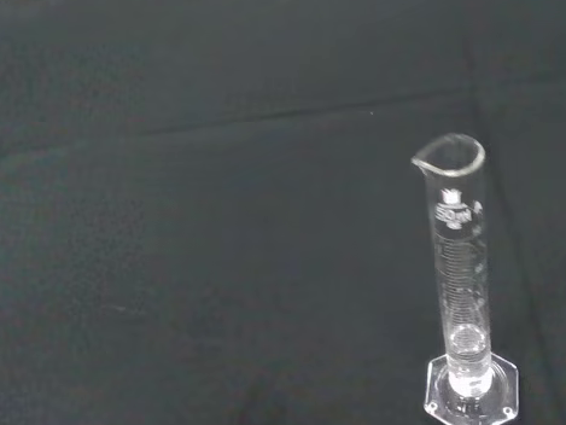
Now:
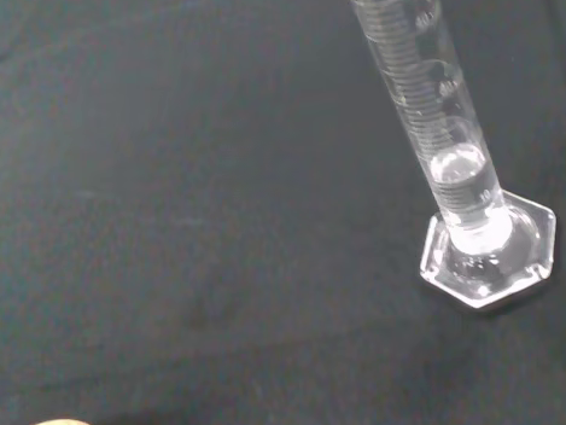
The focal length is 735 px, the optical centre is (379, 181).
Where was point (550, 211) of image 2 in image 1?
[516, 367]
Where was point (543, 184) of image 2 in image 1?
[506, 342]
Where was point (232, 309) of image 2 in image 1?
[272, 424]
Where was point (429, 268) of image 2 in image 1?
[430, 403]
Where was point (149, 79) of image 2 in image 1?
[161, 201]
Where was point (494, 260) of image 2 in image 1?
[477, 401]
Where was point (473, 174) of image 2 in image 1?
[480, 349]
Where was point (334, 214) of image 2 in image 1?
[348, 349]
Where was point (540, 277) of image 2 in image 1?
[510, 417]
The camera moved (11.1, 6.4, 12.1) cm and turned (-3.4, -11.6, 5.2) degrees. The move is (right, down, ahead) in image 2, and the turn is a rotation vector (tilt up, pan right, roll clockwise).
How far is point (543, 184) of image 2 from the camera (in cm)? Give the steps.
In image 1: (506, 342)
Lens distortion: small
Corrected for the turn = (506, 342) rotated by (3.4, 11.6, -5.2) degrees = (678, 285)
Parallax in x = 678 − 543 = 135 px
Pixels from centre = 678 − 379 = 299 px
Depth = (focal length × move right − pixels from centre × move ahead) ÷ parallax = (735 × 11.1 − 299 × 12.1) ÷ 135 = (8158.5 − 3617.9) ÷ 135 = 4540.6 ÷ 135 = 33.6 cm
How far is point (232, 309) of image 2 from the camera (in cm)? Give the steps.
In image 1: (272, 424)
Lens distortion: small
Corrected for the turn = (272, 424) rotated by (3.4, 11.6, -5.2) degrees = (442, 377)
Parallax in x = 442 − 232 = 210 px
Pixels from centre = 442 − 379 = 63 px
Depth = (focal length × move right − pixels from centre × move ahead) ÷ parallax = (735 × 11.1 − 63 × 12.1) ÷ 210 = (8158.5 − 762.3) ÷ 210 = 7396.2 ÷ 210 = 35.2 cm
